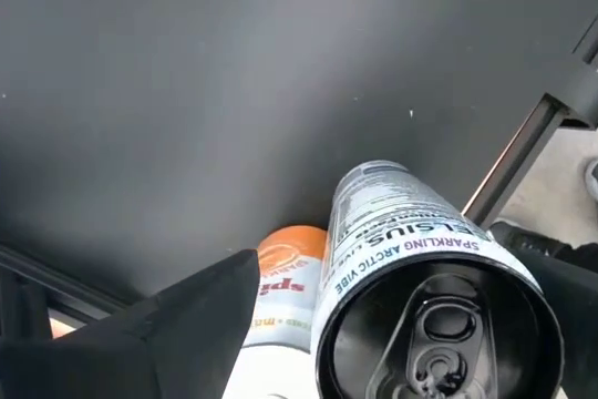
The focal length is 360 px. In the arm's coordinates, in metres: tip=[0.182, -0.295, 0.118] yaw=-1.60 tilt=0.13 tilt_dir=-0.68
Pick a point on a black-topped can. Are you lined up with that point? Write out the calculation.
Black-topped can: pixel (436, 316)
Spot straight below the gripper: (382, 266)
Offset right in the image ≈ 0.006 m
Offset up in the image ≈ 0.004 m
Image right, in the arm's axes = (cos(yaw), sin(yaw)) = (cos(-1.60), sin(-1.60)) = (-0.029, -1.000)
Image up, in the arm's axes = (-sin(yaw), cos(yaw)) = (1.000, -0.029)
Move = offset right * image right + offset up * image up = 0.006 * (-0.029, -1.000) + 0.004 * (1.000, -0.029) = (0.004, -0.006) m
Target = tip + move = (0.182, -0.295) + (0.004, -0.006) = (0.186, -0.301) m
Length of the move = sqrt(0.004^2 + (-0.006)^2) = 0.007 m
Lined up (within 0.02 m)? 0.007 < 0.02, so yes
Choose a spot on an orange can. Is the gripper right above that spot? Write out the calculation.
Orange can: pixel (287, 282)
Spot straight below the gripper: (382, 266)
Offset right in the image ≈ -0.032 m
Offset up in the image ≈ -0.020 m
Image right, in the arm's axes = (cos(yaw), sin(yaw)) = (cos(-1.60), sin(-1.60)) = (-0.029, -1.000)
Image up, in the arm's axes = (-sin(yaw), cos(yaw)) = (1.000, -0.029)
Move = offset right * image right + offset up * image up = -0.032 * (-0.029, -1.000) + (-0.020) * (1.000, -0.029) = (-0.019, 0.033) m
Target = tip + move = (0.182, -0.295) + (-0.019, 0.033) = (0.163, -0.262) m
Length of the move = sqrt((-0.019)^2 + 0.033^2) = 0.038 m
Lined up (within 0.02 m)? 0.038 >= 0.02, so no
